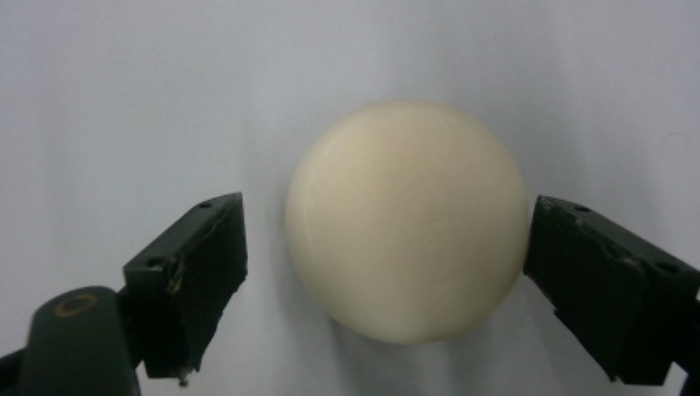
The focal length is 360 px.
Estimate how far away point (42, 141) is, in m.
0.128
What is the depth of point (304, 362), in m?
0.126
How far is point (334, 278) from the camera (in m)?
0.090
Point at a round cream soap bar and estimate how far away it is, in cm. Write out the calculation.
Pixel: (410, 218)
Edge pixels: (286, 222), (527, 222)
Span in pixels = 527 - 286 = 241 px
True span ≈ 6.1 cm
Distance from the camera = focal length · true span / span in pixels = 360 · 6.1 / 241 = 9.1 cm
